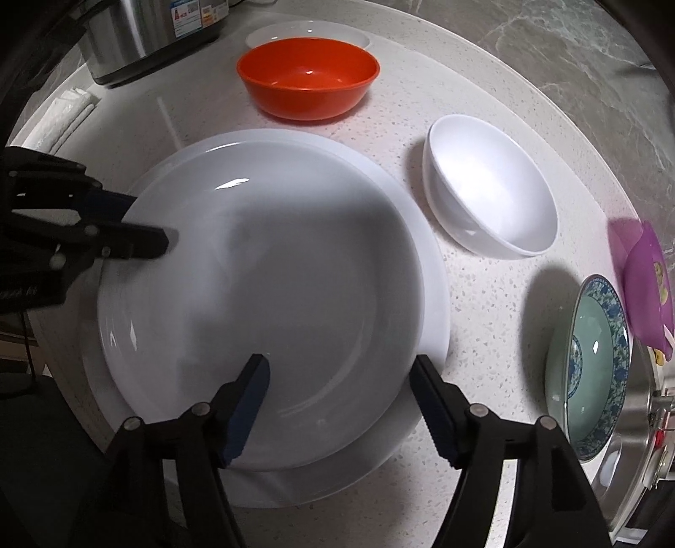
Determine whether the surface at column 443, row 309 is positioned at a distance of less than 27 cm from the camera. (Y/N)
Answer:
Y.
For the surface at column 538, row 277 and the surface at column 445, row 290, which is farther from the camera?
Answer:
surface at column 538, row 277
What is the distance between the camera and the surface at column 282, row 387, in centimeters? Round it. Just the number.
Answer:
11
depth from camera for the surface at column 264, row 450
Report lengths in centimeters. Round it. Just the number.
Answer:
9
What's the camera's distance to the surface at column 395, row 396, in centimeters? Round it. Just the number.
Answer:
10
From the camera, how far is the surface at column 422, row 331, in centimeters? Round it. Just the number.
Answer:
11
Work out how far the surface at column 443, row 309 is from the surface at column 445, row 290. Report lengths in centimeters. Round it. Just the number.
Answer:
1
